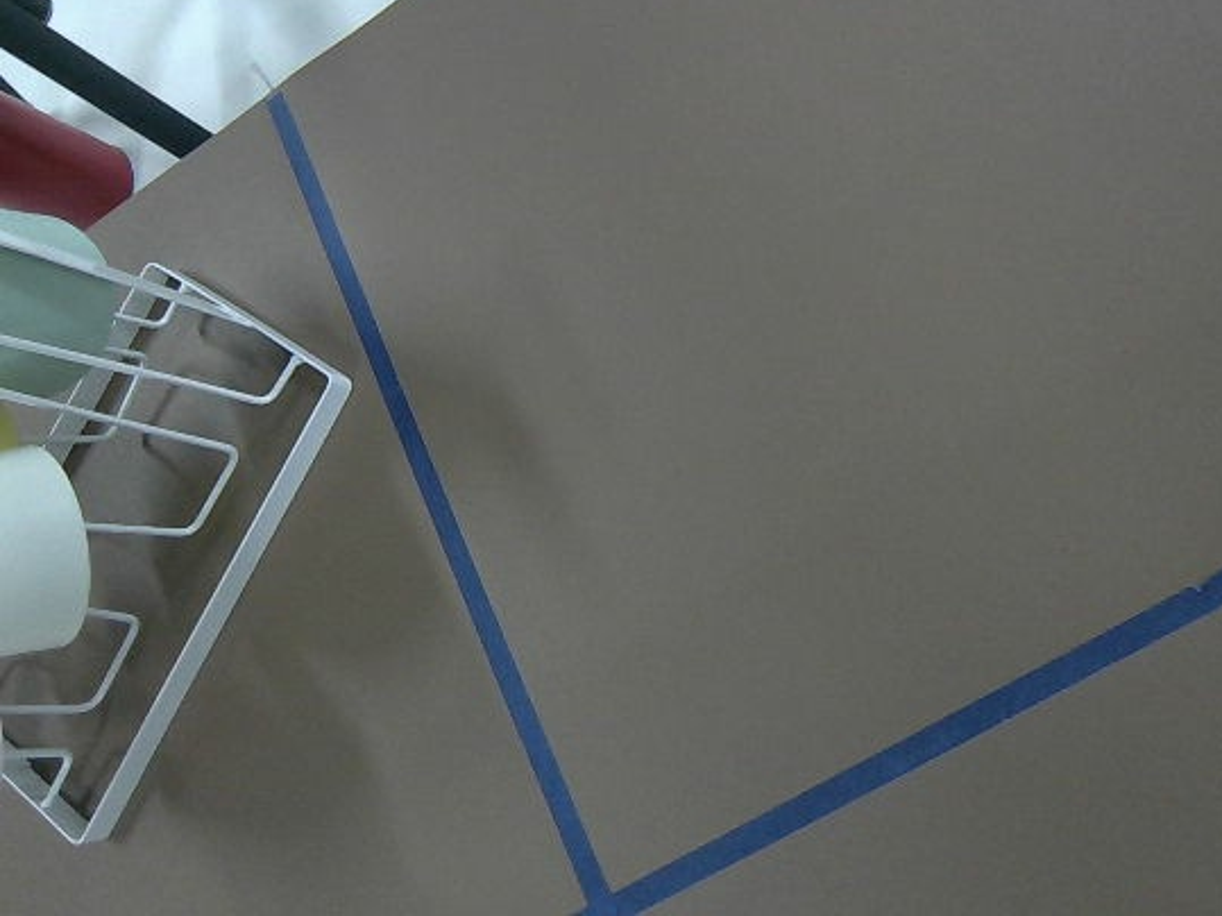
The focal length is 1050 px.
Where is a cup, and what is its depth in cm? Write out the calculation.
Position in the image: (41, 529)
Endpoints: (45, 452), (45, 649)
Apparent span = 649 - 452 = 197 px
Physical span ≈ 7.0 cm
Depth = focal length × physical span / apparent span = 1050 × 7.0 / 197 = 37.3 cm
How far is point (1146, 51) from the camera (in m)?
0.379
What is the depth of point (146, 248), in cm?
51.3
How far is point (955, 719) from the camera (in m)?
0.353
